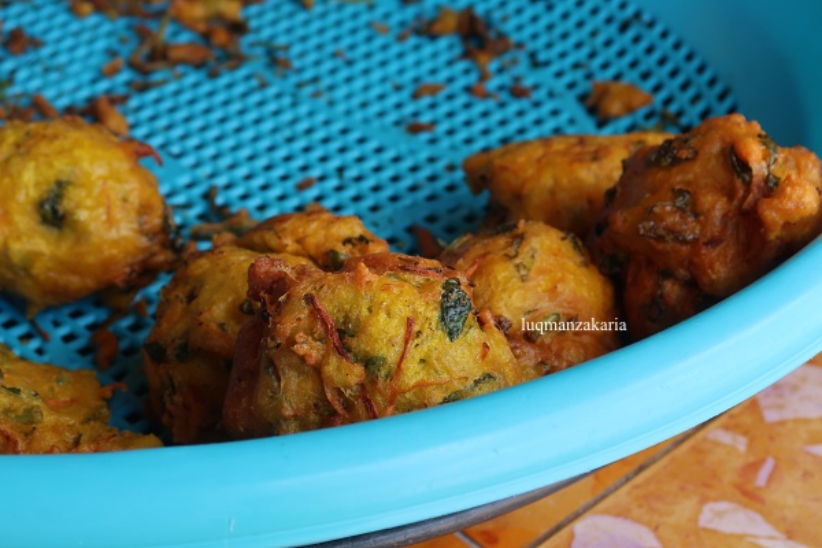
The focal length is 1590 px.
distance from camera to the batter-coated fritter at column 360, row 344: 12 inches
the crispy fried crumb at column 617, row 99 distance from viewpoint: 18 inches
sensor-to-green herb leaf in batter at column 454, row 308 distance: 12 inches
depth to the spot at pixel column 4, row 417: 13 inches
dist the spot at pixel column 736, row 362 to the spot at pixel column 300, row 122: 8 inches
